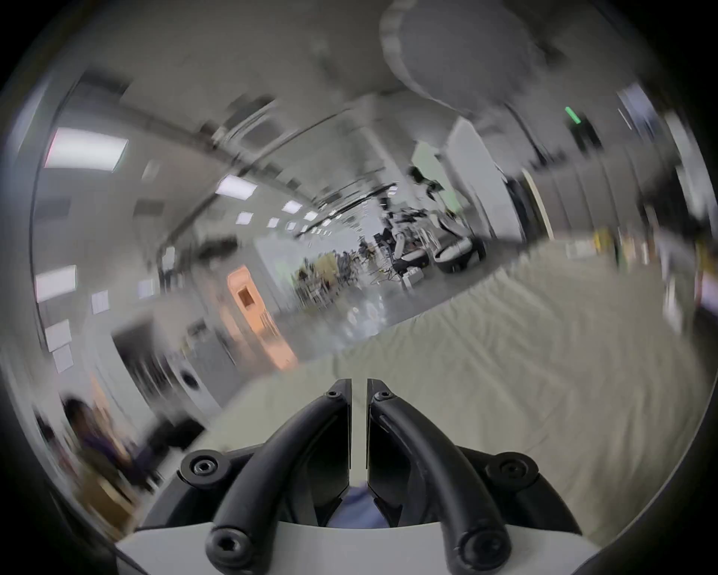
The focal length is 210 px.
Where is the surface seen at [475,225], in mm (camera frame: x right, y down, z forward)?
(2207, -1186, 3523)

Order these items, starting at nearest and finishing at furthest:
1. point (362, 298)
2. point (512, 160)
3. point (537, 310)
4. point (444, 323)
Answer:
point (537, 310) < point (444, 323) < point (362, 298) < point (512, 160)

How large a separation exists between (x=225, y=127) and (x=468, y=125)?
3.221 meters

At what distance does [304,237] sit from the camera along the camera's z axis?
7.158 m

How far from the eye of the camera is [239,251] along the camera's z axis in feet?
21.719

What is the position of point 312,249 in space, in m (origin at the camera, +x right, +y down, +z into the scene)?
(-1.628, -1.365, 7.209)

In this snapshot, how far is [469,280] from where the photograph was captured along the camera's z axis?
220.3cm

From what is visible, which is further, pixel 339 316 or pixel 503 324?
pixel 339 316

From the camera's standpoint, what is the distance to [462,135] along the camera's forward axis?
7.098 feet

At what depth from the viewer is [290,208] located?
23.061 feet

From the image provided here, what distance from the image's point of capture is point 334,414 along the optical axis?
0.076m

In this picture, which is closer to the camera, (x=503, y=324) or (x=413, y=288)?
(x=503, y=324)

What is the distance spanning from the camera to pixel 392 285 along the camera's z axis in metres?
3.915

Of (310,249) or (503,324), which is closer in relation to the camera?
(503,324)

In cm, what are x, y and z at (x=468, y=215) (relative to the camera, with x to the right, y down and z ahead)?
(211.3, -142.7, 362.5)

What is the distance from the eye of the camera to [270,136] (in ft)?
8.800

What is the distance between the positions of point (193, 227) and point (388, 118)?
24.040 feet

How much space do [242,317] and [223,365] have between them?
207.72 inches

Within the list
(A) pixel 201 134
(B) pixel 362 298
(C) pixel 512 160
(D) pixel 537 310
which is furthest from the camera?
(C) pixel 512 160

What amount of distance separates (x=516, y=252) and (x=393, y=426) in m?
2.823

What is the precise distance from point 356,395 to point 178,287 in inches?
313.82

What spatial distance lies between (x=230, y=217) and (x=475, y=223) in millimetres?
7299

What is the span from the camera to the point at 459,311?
2.510 ft
